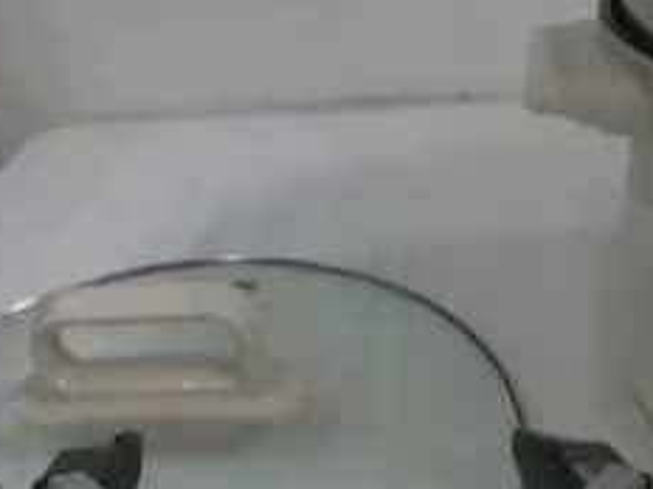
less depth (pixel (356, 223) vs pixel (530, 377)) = Pixel (530, 377)
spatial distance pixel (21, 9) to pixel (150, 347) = 415 mm
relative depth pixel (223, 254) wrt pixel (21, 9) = -176 mm
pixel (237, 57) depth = 689 mm
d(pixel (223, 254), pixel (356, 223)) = 78 mm
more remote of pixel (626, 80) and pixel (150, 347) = Pixel (150, 347)
